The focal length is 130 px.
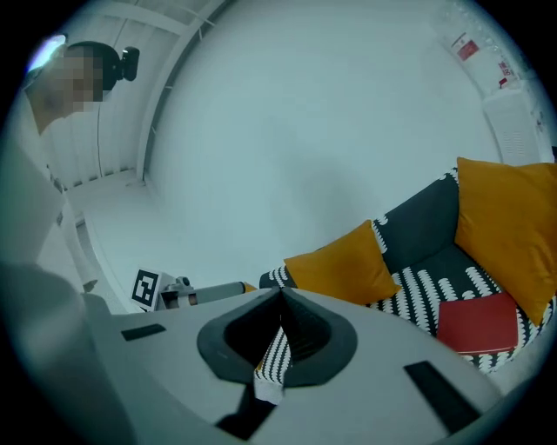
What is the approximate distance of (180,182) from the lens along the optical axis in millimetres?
1170

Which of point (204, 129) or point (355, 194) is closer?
point (355, 194)

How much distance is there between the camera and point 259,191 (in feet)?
2.76

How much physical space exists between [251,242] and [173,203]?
1231 mm

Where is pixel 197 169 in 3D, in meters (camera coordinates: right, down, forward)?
(-0.740, -0.491, 1.004)

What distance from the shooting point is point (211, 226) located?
1.20 m

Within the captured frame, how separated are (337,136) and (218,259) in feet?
5.05

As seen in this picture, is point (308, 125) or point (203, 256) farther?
point (203, 256)

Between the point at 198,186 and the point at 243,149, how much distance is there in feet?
1.99

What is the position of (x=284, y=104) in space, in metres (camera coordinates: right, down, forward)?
(0.021, -0.656, 0.574)

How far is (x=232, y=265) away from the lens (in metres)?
1.30

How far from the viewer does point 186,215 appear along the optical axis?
1333mm

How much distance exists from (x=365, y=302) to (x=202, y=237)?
1553 millimetres

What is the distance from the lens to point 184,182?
114.0 cm

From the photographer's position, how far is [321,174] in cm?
65.5

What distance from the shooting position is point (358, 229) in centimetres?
53.0

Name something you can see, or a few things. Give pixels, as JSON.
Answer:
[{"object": "red cushion", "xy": [479, 323]}]
